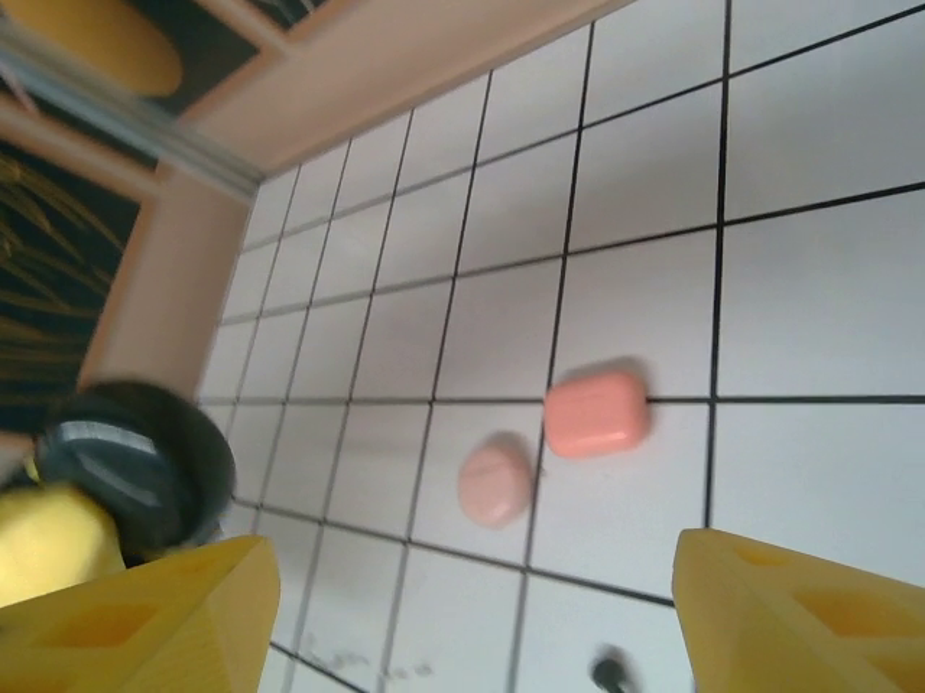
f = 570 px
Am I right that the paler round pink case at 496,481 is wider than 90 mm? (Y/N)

N

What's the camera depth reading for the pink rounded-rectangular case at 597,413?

307 mm

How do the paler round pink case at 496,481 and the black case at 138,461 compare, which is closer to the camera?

The black case

